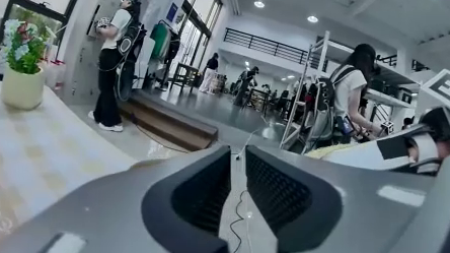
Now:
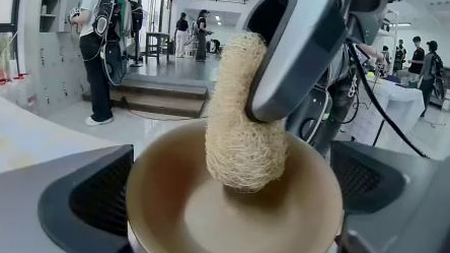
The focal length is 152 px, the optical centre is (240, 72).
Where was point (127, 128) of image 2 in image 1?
[134, 143]
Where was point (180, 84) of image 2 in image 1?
[193, 118]
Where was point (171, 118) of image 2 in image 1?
[175, 147]
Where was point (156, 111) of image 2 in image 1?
[163, 136]
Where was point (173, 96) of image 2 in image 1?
[184, 127]
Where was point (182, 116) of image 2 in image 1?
[186, 149]
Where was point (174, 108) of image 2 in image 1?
[181, 139]
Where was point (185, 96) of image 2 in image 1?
[194, 130]
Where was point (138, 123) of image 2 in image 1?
[144, 141]
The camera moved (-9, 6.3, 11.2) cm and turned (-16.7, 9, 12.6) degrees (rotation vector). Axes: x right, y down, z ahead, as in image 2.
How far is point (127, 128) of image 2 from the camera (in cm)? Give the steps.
In image 1: (134, 143)
Lens distortion: too large to triangulate
Estimated depth ≈ 126.4 cm
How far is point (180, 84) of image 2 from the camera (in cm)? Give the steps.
In image 1: (193, 118)
Lens distortion: small
Without the rotation = (193, 118) rotated by (16.7, -9, -12.6) degrees = (175, 86)
Parallax in x = 175 - 180 = -5 px, too small to triangulate
Estimated depth ≈ 231.7 cm
